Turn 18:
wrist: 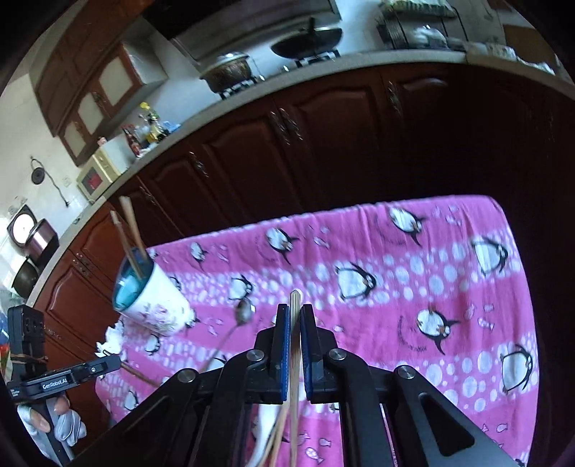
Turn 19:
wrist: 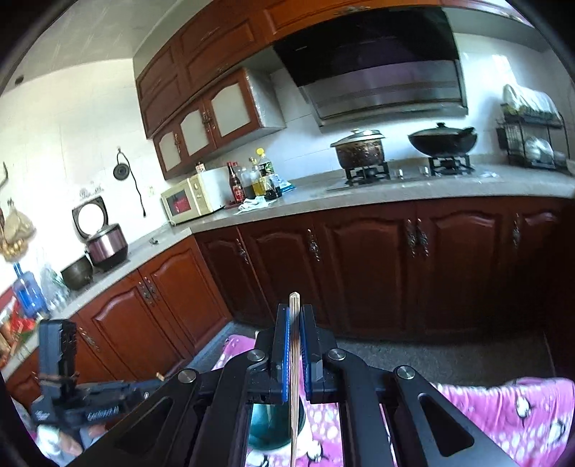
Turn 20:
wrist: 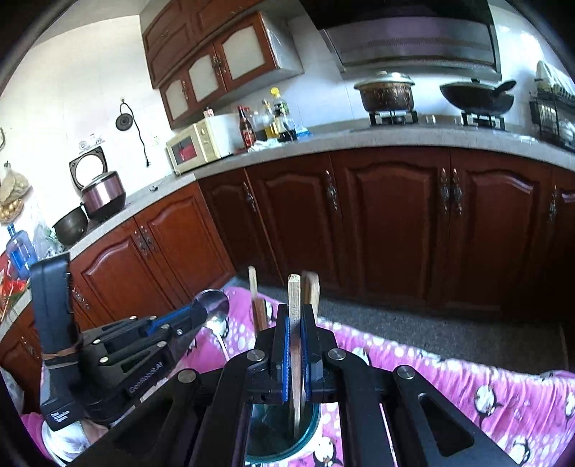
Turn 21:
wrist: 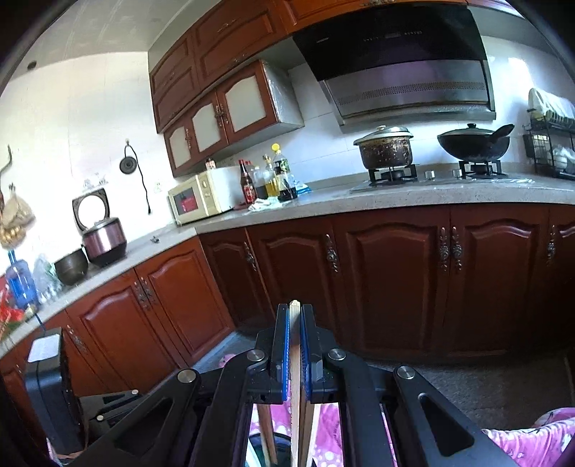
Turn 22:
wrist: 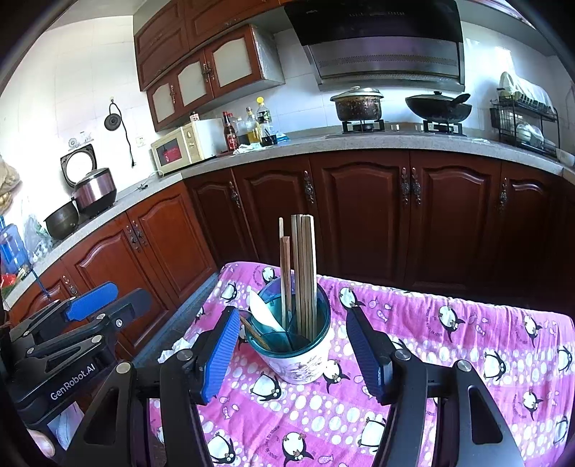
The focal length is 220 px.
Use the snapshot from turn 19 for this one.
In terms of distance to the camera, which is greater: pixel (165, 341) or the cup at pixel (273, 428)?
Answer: pixel (165, 341)
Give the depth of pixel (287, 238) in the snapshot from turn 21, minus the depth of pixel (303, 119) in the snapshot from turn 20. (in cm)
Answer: -29.9 cm
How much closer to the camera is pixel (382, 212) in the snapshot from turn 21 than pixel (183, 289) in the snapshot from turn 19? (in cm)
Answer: 56.4 cm
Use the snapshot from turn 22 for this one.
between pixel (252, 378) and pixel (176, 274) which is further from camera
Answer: pixel (176, 274)
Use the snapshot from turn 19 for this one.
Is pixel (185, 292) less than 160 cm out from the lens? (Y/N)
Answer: Y
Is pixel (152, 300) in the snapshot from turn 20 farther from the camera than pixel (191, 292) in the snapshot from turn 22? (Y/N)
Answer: N
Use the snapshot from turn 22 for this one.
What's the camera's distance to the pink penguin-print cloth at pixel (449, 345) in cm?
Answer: 28.0 cm
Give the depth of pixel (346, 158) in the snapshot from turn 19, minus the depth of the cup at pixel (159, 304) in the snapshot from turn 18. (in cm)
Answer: 54.4 cm
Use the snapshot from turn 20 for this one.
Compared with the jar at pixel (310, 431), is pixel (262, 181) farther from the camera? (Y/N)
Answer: Y
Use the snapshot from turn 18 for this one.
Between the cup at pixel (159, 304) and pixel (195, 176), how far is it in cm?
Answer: 78.4 cm
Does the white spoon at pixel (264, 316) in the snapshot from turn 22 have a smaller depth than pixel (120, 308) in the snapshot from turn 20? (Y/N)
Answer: Y
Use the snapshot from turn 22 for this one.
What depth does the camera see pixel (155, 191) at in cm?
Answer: 100.8 cm
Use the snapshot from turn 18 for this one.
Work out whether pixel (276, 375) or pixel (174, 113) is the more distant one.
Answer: pixel (174, 113)
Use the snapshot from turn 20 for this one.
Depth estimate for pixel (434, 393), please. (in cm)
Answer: 5.3 cm
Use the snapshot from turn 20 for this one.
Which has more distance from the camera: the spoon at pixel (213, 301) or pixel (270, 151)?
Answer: pixel (270, 151)
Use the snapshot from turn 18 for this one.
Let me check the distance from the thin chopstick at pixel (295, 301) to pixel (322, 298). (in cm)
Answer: 18.4 cm
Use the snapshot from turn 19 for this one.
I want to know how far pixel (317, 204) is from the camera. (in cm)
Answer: 81.3 cm
